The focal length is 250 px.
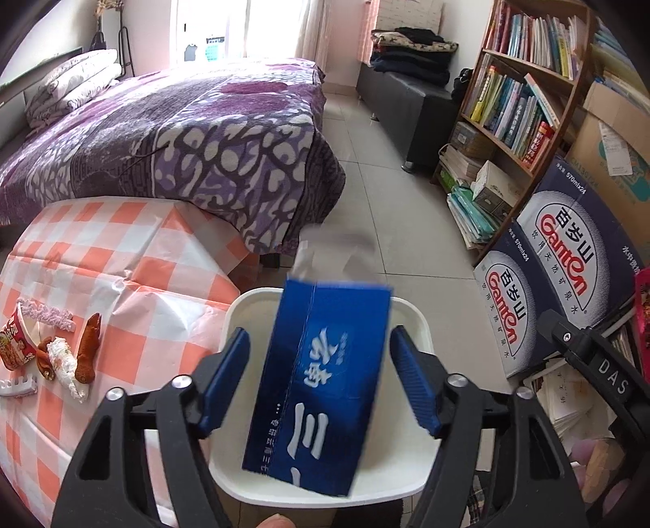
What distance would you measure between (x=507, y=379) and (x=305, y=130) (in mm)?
764

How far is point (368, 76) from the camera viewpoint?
1407 millimetres

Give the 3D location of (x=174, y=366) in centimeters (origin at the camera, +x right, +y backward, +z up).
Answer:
(-13.8, -19.5, -9.2)

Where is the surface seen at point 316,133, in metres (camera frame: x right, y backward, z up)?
(-0.006, -0.393, 0.238)

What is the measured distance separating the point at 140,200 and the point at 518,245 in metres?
0.845

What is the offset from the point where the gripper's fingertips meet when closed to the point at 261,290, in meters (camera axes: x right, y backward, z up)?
(-0.063, -0.136, 0.012)

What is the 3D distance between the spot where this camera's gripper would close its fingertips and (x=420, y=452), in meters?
0.210

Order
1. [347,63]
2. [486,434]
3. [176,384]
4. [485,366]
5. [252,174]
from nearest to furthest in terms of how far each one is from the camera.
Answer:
[176,384]
[252,174]
[486,434]
[485,366]
[347,63]

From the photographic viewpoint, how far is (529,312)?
1.460 ft

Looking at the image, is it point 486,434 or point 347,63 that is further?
point 347,63

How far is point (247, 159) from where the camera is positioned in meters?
0.352

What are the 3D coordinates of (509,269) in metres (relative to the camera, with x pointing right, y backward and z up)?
(0.508, -0.533, -0.002)

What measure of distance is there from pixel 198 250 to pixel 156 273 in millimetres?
68

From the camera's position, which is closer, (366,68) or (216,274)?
(216,274)

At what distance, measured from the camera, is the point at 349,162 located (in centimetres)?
100.7

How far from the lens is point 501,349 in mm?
529

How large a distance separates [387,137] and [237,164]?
1.233 metres

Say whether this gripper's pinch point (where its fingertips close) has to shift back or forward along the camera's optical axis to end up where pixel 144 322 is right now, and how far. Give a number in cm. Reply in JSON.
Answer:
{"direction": "forward", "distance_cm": 9.1}

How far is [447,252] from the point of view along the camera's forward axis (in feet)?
2.443

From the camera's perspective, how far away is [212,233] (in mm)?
418

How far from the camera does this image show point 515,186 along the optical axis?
0.607 metres

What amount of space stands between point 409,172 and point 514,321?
0.796m

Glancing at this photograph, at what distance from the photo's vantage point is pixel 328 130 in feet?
4.022

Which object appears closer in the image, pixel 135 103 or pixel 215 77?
pixel 135 103

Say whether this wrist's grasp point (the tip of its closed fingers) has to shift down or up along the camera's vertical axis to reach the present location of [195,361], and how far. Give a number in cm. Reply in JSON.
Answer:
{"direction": "down", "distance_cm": 5.1}

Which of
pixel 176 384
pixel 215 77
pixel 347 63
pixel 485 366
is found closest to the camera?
pixel 176 384

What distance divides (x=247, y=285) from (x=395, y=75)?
1274mm
